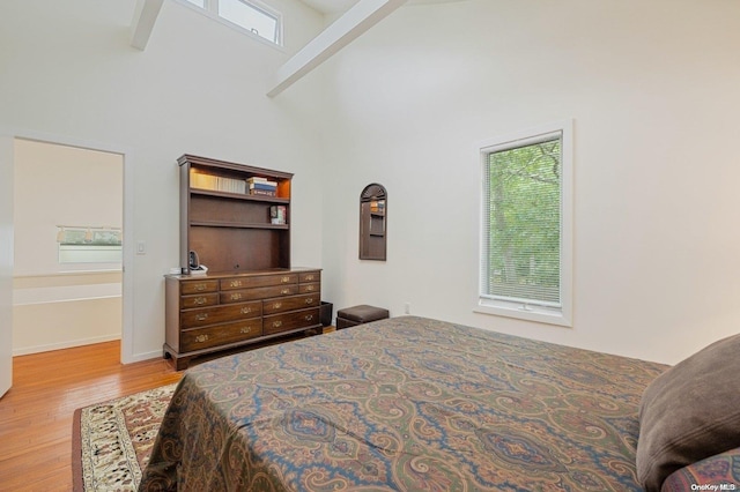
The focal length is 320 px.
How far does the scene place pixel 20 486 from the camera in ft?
5.09

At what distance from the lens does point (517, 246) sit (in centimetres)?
310

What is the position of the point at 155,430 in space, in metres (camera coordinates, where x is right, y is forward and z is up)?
(-1.31, 1.97, -1.13)

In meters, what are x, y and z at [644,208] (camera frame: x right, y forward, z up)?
(2.01, 2.36, 0.28)

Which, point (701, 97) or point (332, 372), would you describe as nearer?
point (332, 372)

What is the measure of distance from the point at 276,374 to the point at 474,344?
1.04 m

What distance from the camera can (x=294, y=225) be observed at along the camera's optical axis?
14.9ft

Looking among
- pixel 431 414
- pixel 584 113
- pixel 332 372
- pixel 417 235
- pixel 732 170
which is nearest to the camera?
pixel 431 414

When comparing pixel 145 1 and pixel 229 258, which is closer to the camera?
pixel 145 1

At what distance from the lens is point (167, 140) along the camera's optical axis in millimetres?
3432

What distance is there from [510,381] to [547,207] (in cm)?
214

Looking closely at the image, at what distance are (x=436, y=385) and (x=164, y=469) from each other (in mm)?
1140

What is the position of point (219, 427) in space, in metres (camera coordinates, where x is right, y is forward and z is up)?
(-0.46, 0.98, -0.55)

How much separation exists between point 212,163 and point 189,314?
1557 mm

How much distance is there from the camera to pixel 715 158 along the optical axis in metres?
2.11

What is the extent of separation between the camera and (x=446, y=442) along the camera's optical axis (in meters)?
0.85

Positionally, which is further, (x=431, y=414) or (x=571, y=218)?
(x=571, y=218)

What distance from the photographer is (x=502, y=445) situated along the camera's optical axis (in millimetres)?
843

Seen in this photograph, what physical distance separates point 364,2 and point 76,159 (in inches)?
166

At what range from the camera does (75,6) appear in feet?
9.66

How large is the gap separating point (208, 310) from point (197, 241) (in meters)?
0.93

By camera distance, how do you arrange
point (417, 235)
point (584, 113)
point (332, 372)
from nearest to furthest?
point (332, 372)
point (584, 113)
point (417, 235)

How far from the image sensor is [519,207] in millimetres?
3084
